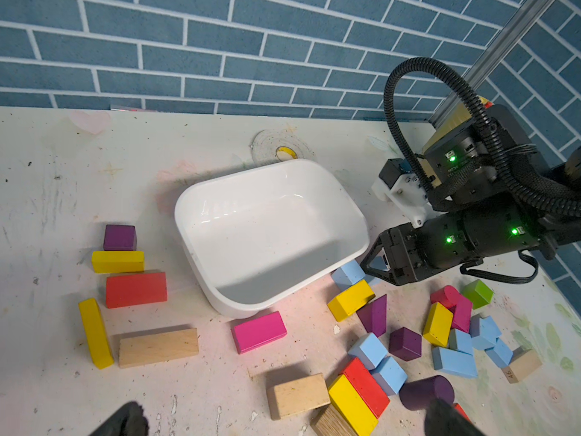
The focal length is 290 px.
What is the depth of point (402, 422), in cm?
35.0
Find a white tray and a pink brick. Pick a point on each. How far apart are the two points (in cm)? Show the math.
White tray: pixel (271, 225), depth: about 42.8 cm
Pink brick: pixel (259, 331), depth: about 33.2 cm
Offset in the image plane: about 12.0 cm
Depth offset = 42.8 - 33.2 = 9.6 cm
Total distance = sqrt(offset in the image plane^2 + depth offset^2) = sqrt(12.0^2 + 9.6^2) = 15.4 cm
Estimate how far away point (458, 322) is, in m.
0.438
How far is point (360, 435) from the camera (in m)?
0.310
